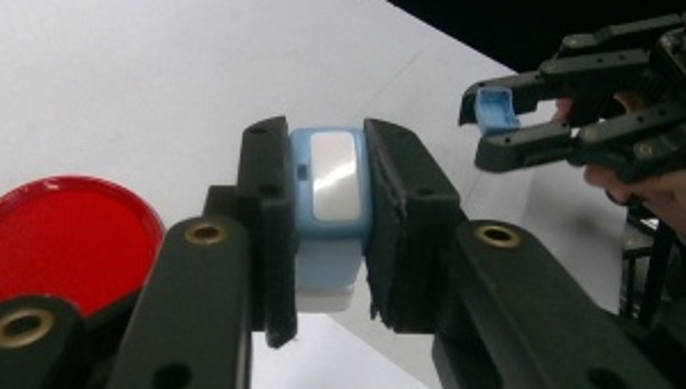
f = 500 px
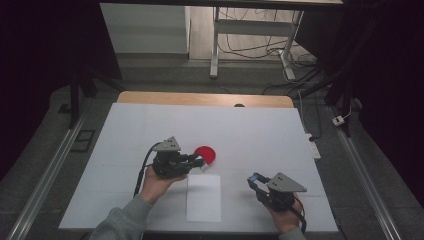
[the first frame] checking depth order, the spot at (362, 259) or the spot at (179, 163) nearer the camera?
the spot at (362, 259)

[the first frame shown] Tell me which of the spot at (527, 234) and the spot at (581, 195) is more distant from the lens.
the spot at (581, 195)

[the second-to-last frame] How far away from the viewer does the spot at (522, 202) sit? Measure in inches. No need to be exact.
roughly 14 inches

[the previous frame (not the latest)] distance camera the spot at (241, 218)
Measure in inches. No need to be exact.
roughly 3 inches

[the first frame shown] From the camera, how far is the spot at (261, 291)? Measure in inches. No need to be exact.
roughly 4 inches

